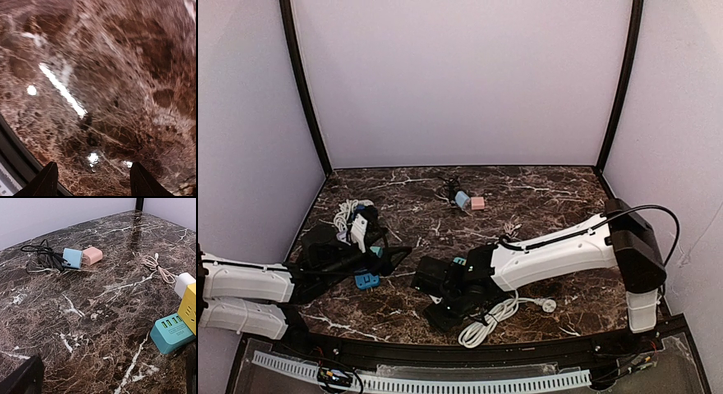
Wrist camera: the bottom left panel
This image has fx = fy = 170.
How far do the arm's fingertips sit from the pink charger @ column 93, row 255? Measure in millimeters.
335 mm
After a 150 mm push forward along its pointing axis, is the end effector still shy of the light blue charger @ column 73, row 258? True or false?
true
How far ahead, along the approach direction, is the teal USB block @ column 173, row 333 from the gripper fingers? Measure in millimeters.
119 mm
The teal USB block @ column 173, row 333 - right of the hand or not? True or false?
true
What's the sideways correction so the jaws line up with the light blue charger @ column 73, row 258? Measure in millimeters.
left 74 mm
